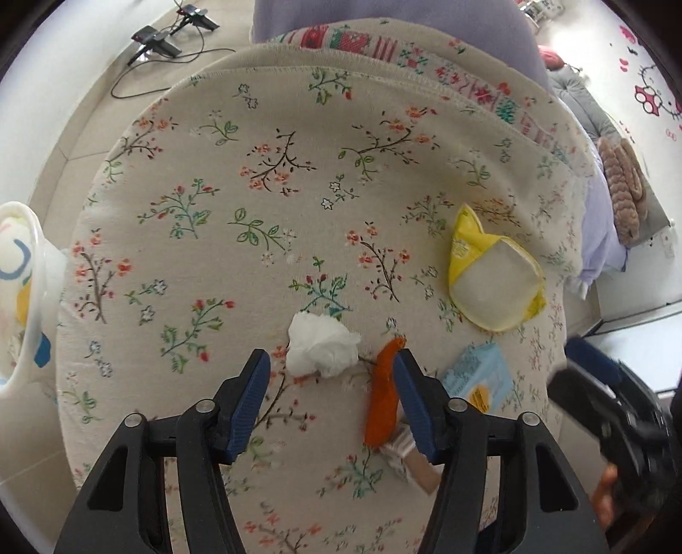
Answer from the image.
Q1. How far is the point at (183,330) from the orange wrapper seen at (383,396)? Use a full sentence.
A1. The point at (183,330) and the orange wrapper seen at (383,396) sit about 13 cm from each other.

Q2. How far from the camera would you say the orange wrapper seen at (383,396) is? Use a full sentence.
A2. The distance from the camera to the orange wrapper seen at (383,396) is 16 cm.

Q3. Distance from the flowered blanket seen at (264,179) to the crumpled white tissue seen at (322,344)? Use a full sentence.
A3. Measured in 3D, the distance from the crumpled white tissue seen at (322,344) to the flowered blanket seen at (264,179) is 12 cm.

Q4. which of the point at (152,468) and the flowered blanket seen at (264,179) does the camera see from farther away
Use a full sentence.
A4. Of the point at (152,468) and the flowered blanket seen at (264,179), the camera is farther from the flowered blanket seen at (264,179).

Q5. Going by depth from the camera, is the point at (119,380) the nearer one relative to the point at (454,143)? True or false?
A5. True

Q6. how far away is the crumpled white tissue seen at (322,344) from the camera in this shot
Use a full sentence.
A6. From the lens, the crumpled white tissue seen at (322,344) is about 15 cm away.

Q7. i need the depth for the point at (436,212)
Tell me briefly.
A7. The depth of the point at (436,212) is 23 cm.

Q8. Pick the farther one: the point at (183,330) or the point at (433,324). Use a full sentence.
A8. From the camera's viewpoint, the farther of the point at (183,330) and the point at (433,324) is the point at (433,324).

